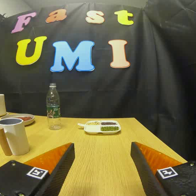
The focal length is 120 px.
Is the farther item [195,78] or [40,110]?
[40,110]

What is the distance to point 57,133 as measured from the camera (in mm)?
430

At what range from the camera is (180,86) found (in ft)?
2.117

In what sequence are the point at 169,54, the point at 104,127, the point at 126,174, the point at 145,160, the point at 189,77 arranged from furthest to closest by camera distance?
the point at 169,54 > the point at 189,77 > the point at 104,127 > the point at 126,174 > the point at 145,160

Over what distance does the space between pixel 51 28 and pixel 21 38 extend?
1.044 ft

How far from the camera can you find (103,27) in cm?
83.4

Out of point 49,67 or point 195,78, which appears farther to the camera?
point 49,67

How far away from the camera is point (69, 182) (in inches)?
6.13

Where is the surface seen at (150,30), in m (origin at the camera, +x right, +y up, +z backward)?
(0.439, 0.675, -0.779)

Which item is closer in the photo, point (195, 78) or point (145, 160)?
point (145, 160)

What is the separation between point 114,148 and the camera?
302mm

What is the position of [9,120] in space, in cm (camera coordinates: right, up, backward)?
(-26.7, -7.6, -27.2)

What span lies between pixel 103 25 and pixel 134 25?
0.278m

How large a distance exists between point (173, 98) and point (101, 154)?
0.671 meters

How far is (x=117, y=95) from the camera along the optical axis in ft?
2.818

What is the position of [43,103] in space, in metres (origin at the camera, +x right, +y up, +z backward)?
(-0.423, -0.047, -0.843)

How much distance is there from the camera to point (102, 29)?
0.835 metres

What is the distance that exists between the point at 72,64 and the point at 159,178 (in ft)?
2.938

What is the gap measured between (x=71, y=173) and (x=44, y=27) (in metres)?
1.201

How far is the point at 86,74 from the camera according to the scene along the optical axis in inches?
33.45

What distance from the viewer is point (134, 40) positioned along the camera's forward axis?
2.725 ft

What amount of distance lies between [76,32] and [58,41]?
0.572 feet

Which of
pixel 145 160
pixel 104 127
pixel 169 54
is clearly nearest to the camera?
pixel 145 160
